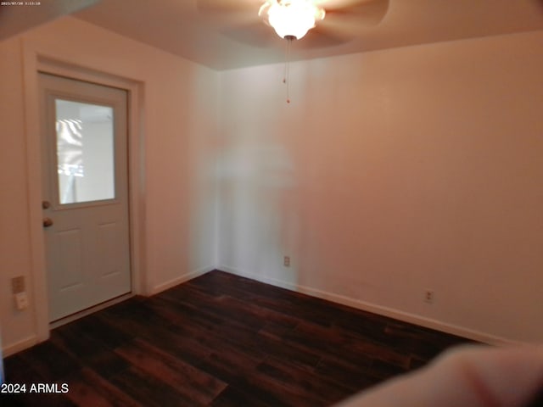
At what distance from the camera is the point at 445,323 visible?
2.57m

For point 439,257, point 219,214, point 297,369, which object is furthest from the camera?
point 219,214

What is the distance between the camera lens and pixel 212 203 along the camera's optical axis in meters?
3.71

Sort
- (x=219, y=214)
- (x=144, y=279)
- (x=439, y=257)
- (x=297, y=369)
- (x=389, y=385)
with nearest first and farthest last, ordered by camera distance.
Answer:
(x=389, y=385) → (x=297, y=369) → (x=439, y=257) → (x=144, y=279) → (x=219, y=214)

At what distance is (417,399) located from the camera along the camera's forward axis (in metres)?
0.34

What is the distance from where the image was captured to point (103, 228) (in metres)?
2.74

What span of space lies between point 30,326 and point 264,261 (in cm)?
212

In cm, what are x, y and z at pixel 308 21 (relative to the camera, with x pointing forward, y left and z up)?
(170, -21, 103)

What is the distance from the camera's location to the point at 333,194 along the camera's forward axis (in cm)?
296

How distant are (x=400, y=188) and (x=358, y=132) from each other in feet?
2.09

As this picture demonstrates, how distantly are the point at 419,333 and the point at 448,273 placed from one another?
0.56 meters

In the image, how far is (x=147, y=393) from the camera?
5.88 ft

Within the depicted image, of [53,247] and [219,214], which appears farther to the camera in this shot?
[219,214]

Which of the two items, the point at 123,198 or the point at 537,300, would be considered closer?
the point at 537,300

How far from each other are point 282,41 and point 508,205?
2.17 m

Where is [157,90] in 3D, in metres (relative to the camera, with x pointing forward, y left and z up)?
(2.89, 1.10, 1.09)

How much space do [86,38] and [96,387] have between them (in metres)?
2.44

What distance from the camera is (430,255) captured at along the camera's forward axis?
8.48 ft

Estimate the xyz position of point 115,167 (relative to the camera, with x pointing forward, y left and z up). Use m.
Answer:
(2.77, 1.44, 0.33)

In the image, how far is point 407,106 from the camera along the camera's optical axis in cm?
256

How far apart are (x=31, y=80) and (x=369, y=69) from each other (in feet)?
8.53

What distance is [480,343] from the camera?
245 cm

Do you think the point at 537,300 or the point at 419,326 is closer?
the point at 537,300
